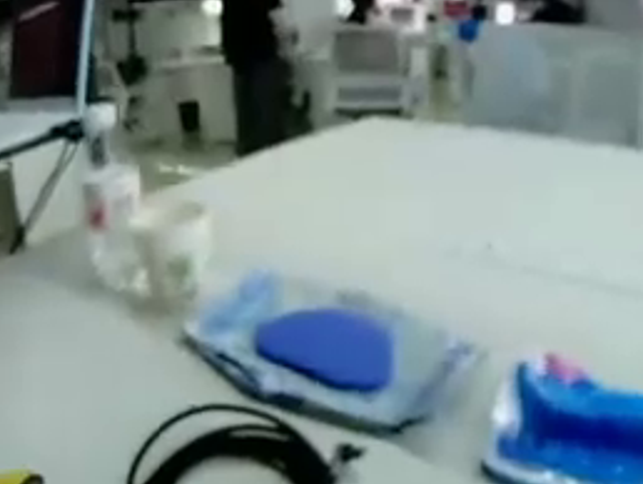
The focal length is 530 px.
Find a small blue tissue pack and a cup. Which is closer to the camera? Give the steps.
Small blue tissue pack: at (332, 355), depth ≈ 36.1 cm
Cup: at (173, 233), depth ≈ 41.2 cm
Compare the depths: 36.1 < 41.2
Answer: small blue tissue pack
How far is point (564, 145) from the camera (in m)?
0.945
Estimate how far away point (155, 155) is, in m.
4.196
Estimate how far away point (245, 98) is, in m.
3.672
